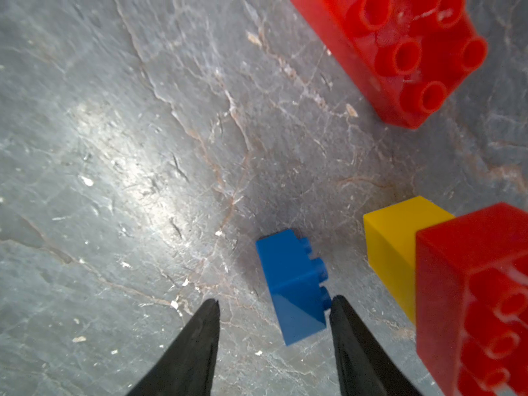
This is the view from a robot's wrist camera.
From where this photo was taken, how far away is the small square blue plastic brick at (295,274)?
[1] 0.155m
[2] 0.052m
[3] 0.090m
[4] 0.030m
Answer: 3
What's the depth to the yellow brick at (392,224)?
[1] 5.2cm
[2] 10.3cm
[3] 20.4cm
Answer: 2
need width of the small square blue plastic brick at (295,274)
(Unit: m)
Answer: 0.026m
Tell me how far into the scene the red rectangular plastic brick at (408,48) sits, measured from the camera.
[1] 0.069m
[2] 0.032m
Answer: 1
